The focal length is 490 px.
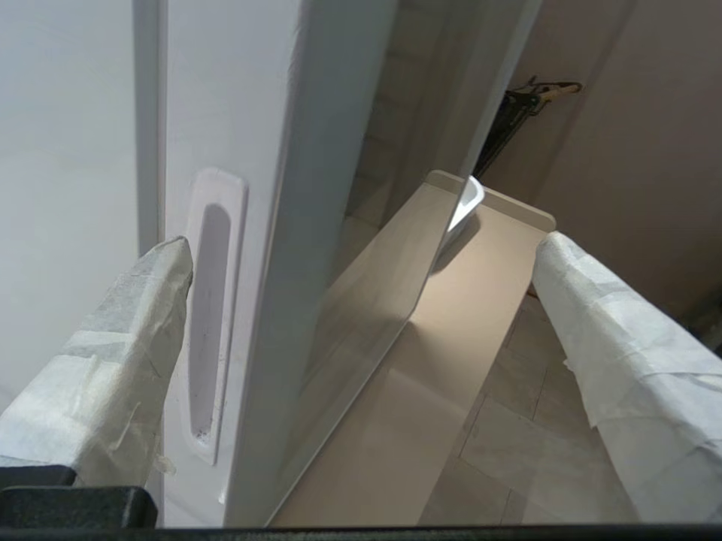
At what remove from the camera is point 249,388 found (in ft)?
0.597

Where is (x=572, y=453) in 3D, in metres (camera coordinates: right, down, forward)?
(0.739, 0.646, 1.773)

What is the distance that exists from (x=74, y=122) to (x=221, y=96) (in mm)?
59

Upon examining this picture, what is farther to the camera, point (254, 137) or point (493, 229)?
point (493, 229)

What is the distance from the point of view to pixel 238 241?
5.83 inches

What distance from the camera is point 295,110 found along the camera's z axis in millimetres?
127

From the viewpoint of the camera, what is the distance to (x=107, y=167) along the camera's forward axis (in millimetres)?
154

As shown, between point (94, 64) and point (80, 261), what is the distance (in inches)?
3.16

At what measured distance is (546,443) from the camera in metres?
1.764

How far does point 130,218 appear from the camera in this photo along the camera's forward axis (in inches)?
6.28

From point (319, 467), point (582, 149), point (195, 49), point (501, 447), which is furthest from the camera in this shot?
point (582, 149)

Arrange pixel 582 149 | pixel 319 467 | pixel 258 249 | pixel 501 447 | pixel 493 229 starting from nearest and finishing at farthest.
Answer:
pixel 258 249 → pixel 319 467 → pixel 493 229 → pixel 501 447 → pixel 582 149

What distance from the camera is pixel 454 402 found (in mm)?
522

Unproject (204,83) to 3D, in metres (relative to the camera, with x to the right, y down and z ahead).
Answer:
(-0.042, -0.050, 0.129)

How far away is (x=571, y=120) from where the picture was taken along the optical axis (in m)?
1.850

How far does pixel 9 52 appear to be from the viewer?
0.148 m

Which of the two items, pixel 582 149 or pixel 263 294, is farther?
pixel 582 149

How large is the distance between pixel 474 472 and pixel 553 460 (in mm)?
332

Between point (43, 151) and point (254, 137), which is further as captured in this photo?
point (43, 151)

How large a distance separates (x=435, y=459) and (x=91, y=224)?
38.2cm

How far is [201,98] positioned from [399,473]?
38.6cm

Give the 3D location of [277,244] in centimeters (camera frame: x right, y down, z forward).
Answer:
(-2.6, -0.8, 15.1)

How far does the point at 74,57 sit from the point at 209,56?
0.048 meters
